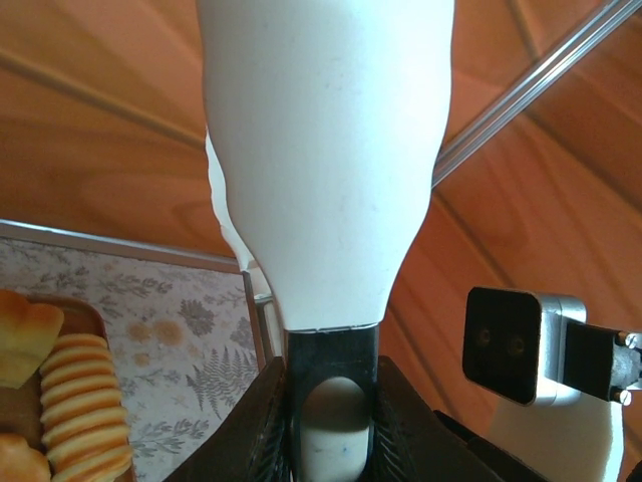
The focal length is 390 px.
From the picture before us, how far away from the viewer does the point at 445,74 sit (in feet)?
0.230

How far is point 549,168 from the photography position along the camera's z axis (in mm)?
644

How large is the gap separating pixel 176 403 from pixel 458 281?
1.631ft

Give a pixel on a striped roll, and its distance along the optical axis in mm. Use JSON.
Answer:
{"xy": [85, 412], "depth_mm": 346}

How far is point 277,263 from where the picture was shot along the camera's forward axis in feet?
0.234

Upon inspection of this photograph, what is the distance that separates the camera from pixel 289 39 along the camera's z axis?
0.196 feet

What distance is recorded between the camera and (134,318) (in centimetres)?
49.4

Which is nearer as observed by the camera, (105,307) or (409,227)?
(409,227)

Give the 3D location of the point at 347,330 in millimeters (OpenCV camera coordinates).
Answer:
(5, 17, 73)

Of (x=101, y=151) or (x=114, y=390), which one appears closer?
(x=114, y=390)

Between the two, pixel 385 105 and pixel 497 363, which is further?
pixel 497 363

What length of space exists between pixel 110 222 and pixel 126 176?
86 millimetres

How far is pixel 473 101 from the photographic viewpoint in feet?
2.211

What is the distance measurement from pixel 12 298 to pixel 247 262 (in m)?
0.291

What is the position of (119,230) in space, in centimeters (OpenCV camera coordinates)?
(-29.9, -1.4, 57.6)

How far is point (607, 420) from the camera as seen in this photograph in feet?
0.441

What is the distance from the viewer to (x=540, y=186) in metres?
0.648

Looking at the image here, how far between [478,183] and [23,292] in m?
0.696
